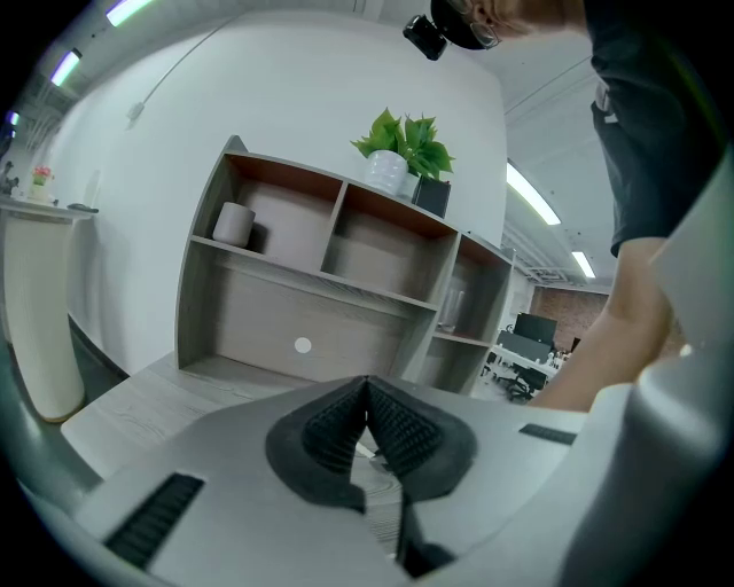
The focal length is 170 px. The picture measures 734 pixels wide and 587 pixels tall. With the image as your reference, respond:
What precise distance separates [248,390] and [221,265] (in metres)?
0.342

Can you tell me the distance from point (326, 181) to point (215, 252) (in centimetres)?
34.7

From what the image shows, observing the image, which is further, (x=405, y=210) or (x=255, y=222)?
(x=255, y=222)

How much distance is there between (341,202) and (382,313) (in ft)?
1.078

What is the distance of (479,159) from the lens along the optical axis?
53.5cm

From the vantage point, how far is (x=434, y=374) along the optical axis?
58.8cm

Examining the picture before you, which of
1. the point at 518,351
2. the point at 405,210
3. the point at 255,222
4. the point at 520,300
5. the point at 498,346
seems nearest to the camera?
the point at 405,210

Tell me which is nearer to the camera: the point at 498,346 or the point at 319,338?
the point at 319,338

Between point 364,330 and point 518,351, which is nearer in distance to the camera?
point 364,330

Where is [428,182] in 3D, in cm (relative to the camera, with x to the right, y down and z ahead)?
(16.8, -29.1, 39.7)

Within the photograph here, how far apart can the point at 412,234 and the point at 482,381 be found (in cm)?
331.3

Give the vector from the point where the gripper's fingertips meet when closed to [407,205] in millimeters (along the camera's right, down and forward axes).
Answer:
(90, -252, 254)

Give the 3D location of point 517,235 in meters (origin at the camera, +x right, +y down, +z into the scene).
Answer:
(2.873, -1.076, 2.535)

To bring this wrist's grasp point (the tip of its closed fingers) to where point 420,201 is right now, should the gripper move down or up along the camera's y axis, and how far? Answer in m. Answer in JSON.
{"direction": "up", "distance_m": 0.287}

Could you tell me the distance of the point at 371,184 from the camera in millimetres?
357

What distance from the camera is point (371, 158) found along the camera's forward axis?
35.1cm

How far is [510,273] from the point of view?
459mm

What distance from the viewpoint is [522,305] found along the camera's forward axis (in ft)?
12.467

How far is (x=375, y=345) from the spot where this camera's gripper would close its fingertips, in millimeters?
435

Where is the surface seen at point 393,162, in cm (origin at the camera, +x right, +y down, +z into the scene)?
(6.6, -29.7, 33.6)

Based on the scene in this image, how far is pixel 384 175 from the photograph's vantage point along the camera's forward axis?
34.7 centimetres

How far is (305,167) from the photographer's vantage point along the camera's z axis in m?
0.312

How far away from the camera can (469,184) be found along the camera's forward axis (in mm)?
535

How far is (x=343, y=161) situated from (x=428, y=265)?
40.8 centimetres

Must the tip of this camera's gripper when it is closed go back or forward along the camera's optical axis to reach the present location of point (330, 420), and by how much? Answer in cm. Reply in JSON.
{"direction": "back", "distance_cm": 4.0}

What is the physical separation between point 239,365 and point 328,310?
0.325 m

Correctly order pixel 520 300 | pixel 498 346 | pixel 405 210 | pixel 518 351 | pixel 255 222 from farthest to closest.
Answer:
1. pixel 520 300
2. pixel 498 346
3. pixel 518 351
4. pixel 255 222
5. pixel 405 210
